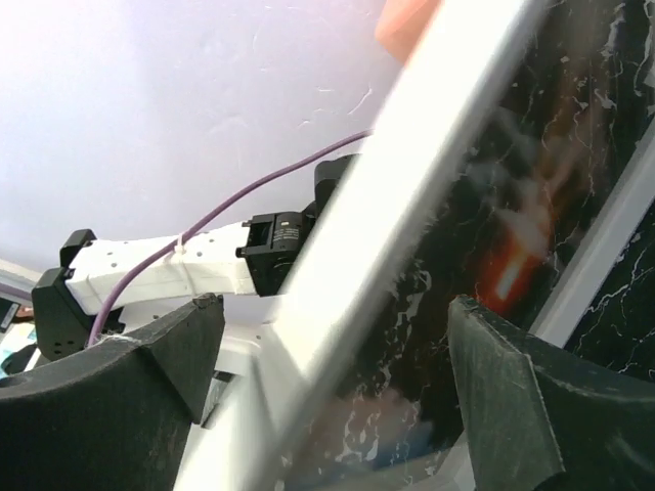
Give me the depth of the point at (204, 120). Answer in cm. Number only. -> 72.4
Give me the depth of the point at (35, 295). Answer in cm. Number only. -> 44.2
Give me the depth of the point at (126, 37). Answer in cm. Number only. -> 65.7
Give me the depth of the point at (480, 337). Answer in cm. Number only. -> 10.7
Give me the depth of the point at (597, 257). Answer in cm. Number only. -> 38.2
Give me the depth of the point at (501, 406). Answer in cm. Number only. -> 9.2
